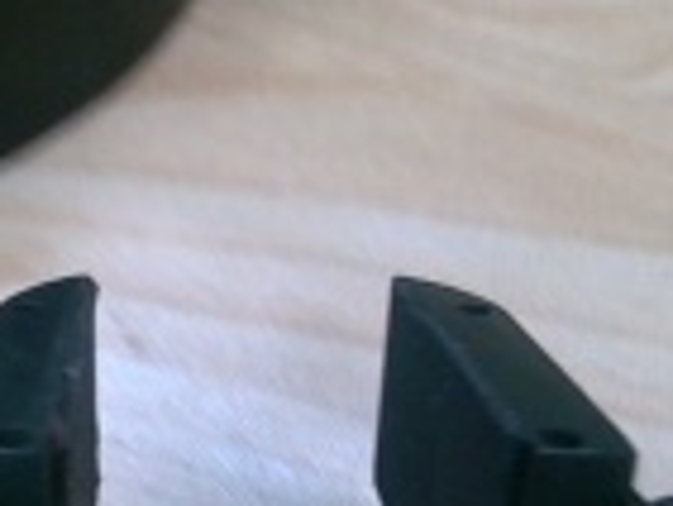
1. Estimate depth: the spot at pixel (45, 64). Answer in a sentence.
The camera is separated from the spot at pixel (45, 64) by 13.6 centimetres.
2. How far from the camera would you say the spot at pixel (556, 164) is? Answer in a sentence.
Measured from the camera, the spot at pixel (556, 164) is 15.3 centimetres away.
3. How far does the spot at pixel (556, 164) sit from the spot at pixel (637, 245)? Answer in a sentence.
Between the spot at pixel (637, 245) and the spot at pixel (556, 164), the distance is 1.6 centimetres.
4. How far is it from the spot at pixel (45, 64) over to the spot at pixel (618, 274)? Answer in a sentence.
The estimated distance from the spot at pixel (618, 274) to the spot at pixel (45, 64) is 8.0 centimetres.
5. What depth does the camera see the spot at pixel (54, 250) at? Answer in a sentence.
The camera is separated from the spot at pixel (54, 250) by 13.8 centimetres.
